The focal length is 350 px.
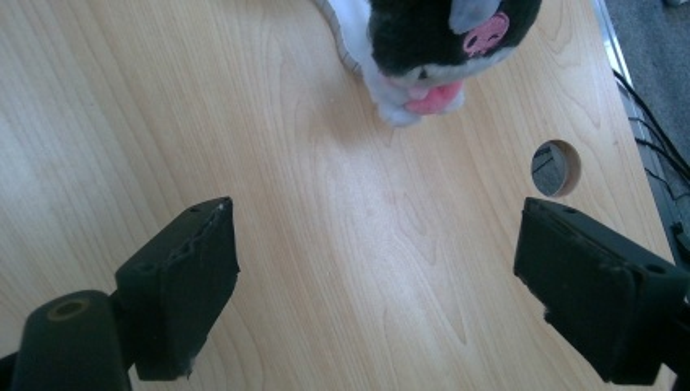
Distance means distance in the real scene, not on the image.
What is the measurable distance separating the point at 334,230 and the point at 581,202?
222 millimetres

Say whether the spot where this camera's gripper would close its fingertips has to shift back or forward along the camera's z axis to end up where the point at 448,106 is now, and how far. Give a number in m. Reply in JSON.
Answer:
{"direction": "forward", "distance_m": 0.076}

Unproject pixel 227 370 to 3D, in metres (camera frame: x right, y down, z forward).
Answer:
(-0.083, 0.125, 0.251)

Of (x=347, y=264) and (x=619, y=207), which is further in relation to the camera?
(x=619, y=207)

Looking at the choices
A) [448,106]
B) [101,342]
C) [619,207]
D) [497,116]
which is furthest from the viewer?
[619,207]

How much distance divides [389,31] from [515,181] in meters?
0.21

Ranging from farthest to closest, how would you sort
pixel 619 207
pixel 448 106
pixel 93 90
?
pixel 619 207, pixel 93 90, pixel 448 106

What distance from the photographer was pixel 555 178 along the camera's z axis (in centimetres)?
30.9

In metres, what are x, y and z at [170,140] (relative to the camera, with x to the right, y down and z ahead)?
(-0.119, -0.038, 0.241)

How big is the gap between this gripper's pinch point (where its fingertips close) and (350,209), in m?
0.15

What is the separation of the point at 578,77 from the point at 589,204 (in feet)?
0.36

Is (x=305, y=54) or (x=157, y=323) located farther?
(x=305, y=54)

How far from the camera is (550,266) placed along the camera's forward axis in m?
0.08

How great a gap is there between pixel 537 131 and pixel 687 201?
1.27m

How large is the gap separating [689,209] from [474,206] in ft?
4.34

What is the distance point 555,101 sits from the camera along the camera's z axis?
30.0 centimetres

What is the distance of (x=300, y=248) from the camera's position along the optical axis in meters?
0.26

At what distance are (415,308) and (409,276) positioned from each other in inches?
1.05

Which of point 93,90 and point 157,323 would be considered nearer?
point 157,323

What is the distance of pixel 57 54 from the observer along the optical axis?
0.23 m

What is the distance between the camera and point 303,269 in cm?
25.9

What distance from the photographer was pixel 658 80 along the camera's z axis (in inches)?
43.63

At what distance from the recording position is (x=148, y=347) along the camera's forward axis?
65 millimetres

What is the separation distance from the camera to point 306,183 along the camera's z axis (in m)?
0.26

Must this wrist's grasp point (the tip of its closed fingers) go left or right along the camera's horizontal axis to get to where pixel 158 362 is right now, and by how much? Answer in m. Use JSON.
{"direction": "left", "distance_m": 0.044}

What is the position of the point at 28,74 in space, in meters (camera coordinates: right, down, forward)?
(-0.200, -0.078, 0.223)

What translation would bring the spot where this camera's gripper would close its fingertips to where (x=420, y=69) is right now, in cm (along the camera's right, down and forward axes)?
(2.2, -5.9, 2.9)
